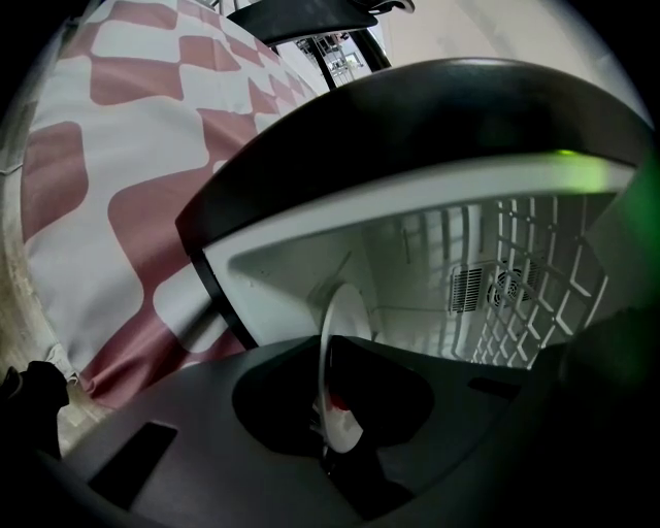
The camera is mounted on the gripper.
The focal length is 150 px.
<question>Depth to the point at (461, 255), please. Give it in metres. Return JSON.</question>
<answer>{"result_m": 0.199}</answer>
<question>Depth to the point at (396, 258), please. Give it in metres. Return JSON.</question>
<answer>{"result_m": 0.241}</answer>
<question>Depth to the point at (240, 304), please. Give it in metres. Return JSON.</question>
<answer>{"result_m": 0.069}</answer>
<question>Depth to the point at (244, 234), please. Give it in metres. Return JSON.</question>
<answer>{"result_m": 0.046}</answer>
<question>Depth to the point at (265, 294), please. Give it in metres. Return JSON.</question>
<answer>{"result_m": 0.079}</answer>
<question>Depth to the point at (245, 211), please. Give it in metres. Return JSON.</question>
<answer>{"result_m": 0.042}</answer>
